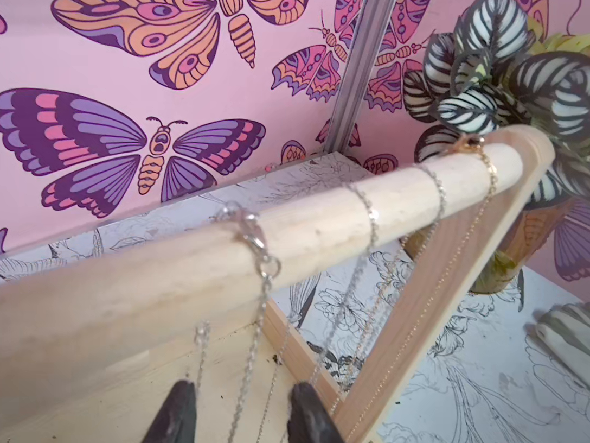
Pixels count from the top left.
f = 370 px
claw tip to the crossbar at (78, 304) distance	0.06 m.
